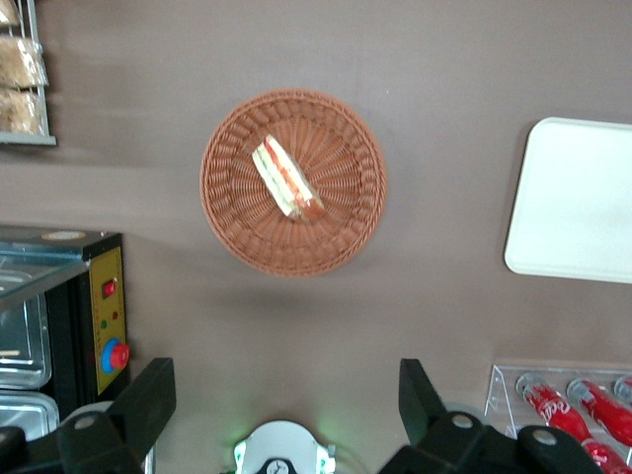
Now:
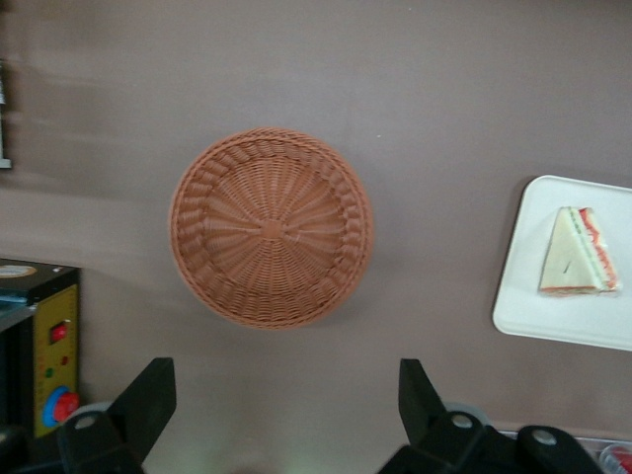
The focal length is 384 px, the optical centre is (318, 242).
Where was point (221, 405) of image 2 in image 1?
[256, 353]
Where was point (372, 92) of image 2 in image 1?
[379, 50]
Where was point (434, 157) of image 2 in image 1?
[440, 108]
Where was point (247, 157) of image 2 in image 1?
[267, 119]
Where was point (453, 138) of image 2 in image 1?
[458, 89]
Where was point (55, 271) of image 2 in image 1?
[101, 234]
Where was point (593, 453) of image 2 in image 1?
[608, 383]
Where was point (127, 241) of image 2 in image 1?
[163, 205]
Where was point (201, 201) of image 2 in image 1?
[228, 163]
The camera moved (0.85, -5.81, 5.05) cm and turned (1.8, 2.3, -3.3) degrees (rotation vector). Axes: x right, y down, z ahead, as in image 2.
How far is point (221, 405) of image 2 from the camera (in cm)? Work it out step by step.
Same point in image 1: (256, 353)
Lens distortion: small
With the camera's turn undone = (256, 353) rotated by (-1.8, -2.3, 3.3) degrees = (233, 363)
Disparity in y = 363 - 405 = -42 px
Pixels from centre = 363 - 242 = 121 px
Depth = (focal length * move down - pixels from centre * move ahead) / disparity = (384 * (-5.81) - 121 * 5.05) / (-42) = (-2231.04 - 611.05) / (-42) = -2842.09 / (-42) = 67.7 cm
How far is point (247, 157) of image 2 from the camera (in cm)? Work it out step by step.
Same point in image 1: (267, 119)
Lens distortion: small
With the camera's turn undone = (267, 119) rotated by (-1.8, -2.3, 3.3) degrees = (259, 128)
Disparity in y = 128 - 157 = -29 px
Pixels from centre = 128 - 242 = -114 px
Depth = (focal length * move down - pixels from centre * move ahead) / disparity = (384 * (-5.81) - (-114) * 5.05) / (-29) = (-2231.04 - (-575.7)) / (-29) = -1655.34 / (-29) = 57.1 cm
